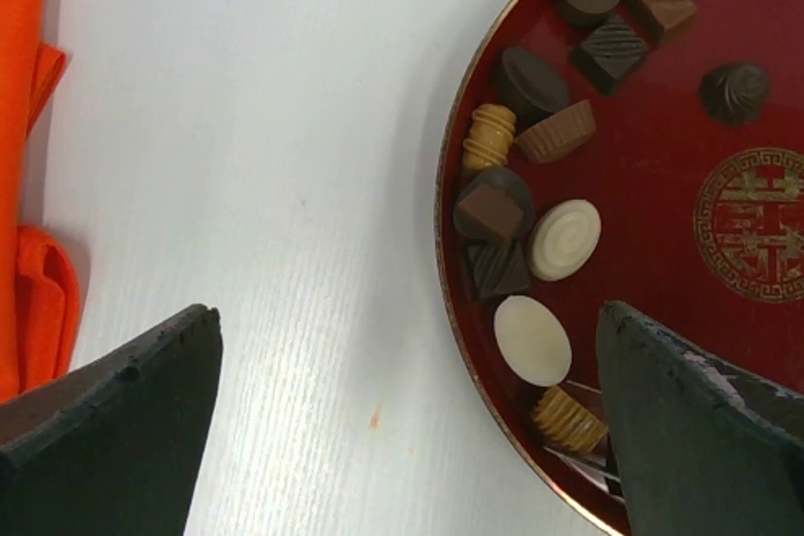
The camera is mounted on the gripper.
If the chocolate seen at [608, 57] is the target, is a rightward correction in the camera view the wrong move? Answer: No.
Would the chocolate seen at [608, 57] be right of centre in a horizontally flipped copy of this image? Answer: No.
